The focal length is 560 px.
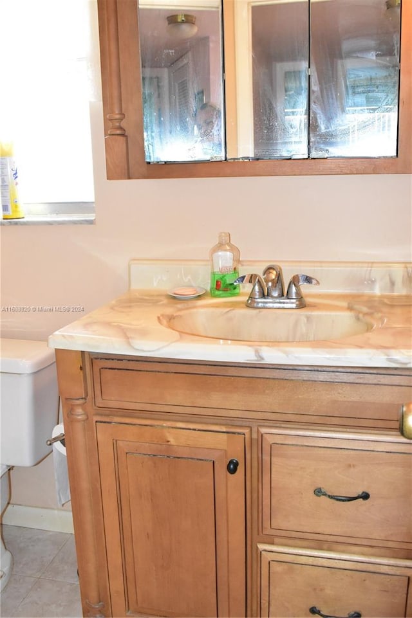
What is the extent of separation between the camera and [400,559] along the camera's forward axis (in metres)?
1.08

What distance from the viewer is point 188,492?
116 centimetres

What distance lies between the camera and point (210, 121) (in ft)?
4.53

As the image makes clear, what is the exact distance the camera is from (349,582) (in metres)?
1.11

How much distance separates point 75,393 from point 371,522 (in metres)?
0.64

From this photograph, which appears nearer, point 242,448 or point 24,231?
point 242,448

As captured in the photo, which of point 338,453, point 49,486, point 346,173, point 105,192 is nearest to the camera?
point 338,453

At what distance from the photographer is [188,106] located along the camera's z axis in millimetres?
1383

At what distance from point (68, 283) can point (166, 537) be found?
0.81 metres

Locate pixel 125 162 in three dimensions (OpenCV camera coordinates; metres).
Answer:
(-0.20, -0.37, 1.41)

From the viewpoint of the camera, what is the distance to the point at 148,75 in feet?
4.53

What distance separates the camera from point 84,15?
151 centimetres

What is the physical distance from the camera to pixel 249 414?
1.10 m

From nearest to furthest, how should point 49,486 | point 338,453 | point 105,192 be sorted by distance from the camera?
point 338,453 < point 105,192 < point 49,486

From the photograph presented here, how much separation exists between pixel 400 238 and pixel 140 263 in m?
0.68

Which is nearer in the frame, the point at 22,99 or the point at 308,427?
the point at 308,427

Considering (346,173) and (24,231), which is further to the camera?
(24,231)

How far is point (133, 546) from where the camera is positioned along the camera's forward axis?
4.05 feet

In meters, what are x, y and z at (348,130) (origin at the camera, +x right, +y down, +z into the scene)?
(0.33, -0.41, 1.30)

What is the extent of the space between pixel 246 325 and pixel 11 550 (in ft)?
3.74

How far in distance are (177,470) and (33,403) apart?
0.58 meters

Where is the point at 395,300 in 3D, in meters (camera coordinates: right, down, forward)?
(0.46, -0.02, 1.35)

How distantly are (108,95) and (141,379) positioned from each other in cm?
71
